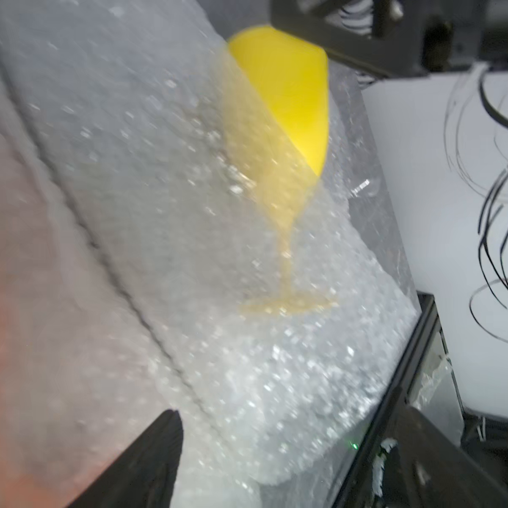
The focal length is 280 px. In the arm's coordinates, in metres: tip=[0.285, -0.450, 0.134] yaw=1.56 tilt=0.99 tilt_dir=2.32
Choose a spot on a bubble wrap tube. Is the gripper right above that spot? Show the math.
Bubble wrap tube: pixel (119, 71)
Spot straight below the gripper: (150, 367)
Error right in the image ≈ -0.031 m
Error up in the image ≈ 0.163 m
Image right, in the arm's axes = (cos(yaw), sin(yaw)) = (cos(1.56), sin(1.56)) = (0.011, 1.000)
Image up, in the arm's axes = (-sin(yaw), cos(yaw)) = (-1.000, 0.011)
Move = error right · image right + error up · image up = -0.031 · (0.011, 1.000) + 0.163 · (-1.000, 0.011) = (-0.163, -0.029) m
New position = tip + move = (0.285, -0.450) + (-0.163, -0.029) = (0.122, -0.479) m
Distance to move = √((-0.163)² + (-0.029)²) = 0.166 m
Lined up (within 0.02 m)? 0.166 ≥ 0.02, so no
